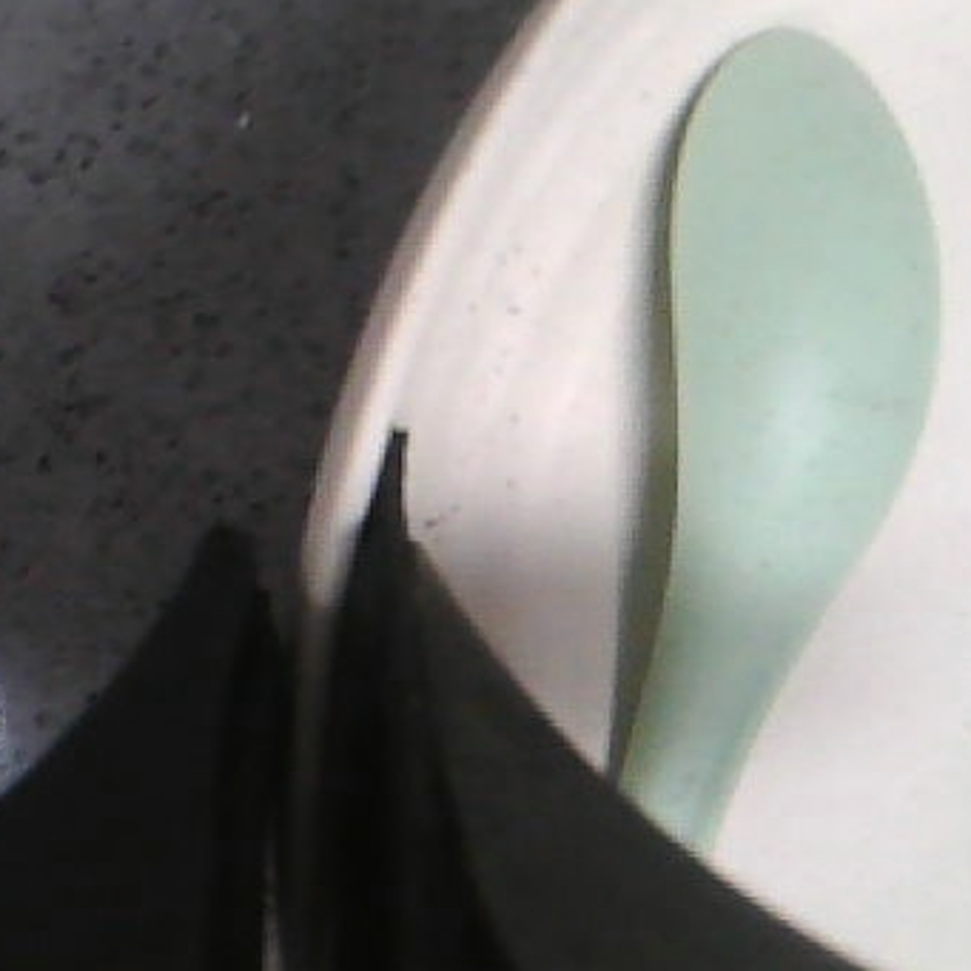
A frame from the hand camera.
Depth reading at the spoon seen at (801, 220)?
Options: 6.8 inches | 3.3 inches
6.8 inches
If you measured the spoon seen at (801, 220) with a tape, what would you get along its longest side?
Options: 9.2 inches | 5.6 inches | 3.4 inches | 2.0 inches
3.4 inches
